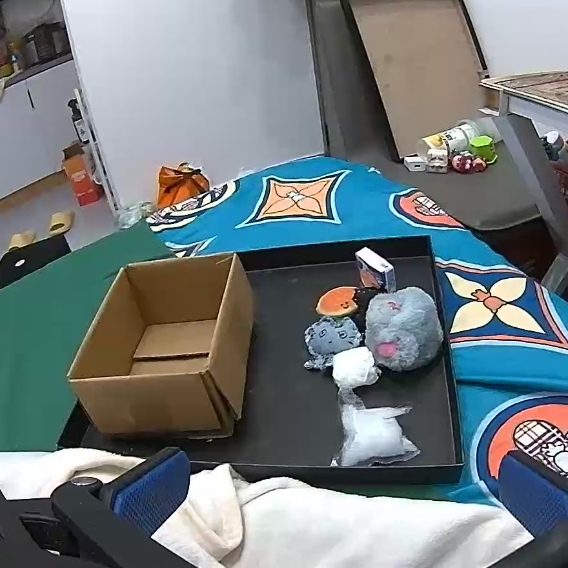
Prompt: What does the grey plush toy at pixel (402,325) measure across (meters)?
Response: 0.075 m

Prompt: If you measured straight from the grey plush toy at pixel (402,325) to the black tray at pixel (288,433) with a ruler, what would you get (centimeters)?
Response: 15.1 cm

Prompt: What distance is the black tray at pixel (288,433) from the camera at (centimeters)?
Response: 45.4 cm

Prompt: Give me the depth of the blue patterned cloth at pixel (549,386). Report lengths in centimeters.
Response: 44.9 cm

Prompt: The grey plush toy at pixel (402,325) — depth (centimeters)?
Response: 46.0 cm

